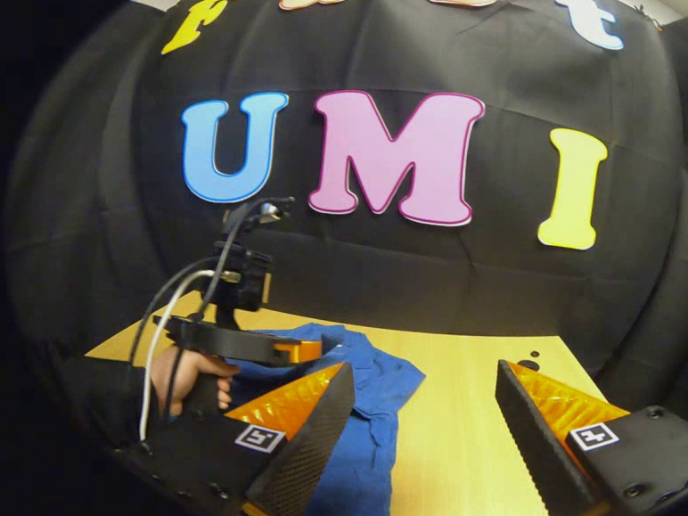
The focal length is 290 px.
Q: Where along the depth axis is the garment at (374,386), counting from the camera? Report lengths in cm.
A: 46.4
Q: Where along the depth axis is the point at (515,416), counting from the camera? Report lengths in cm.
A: 8.9
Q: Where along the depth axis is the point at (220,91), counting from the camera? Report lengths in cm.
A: 58.6
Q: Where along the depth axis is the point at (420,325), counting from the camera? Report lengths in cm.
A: 67.3
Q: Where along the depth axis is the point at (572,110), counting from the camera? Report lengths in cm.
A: 39.6
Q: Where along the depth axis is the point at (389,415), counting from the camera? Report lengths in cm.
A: 38.4
